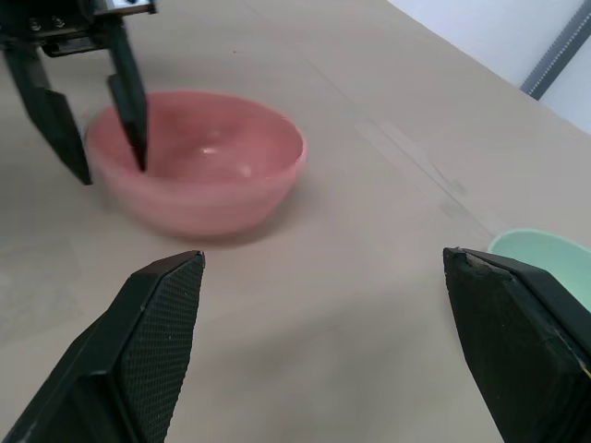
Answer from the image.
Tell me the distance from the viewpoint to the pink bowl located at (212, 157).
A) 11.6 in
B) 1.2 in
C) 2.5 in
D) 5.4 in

A)

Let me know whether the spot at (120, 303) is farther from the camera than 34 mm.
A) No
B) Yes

B)

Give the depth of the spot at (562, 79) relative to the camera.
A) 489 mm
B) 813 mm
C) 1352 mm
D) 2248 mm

B)

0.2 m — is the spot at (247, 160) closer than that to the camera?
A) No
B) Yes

A)

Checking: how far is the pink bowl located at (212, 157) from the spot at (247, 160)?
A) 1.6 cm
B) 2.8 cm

B)

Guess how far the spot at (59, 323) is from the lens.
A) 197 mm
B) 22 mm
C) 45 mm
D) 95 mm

A)

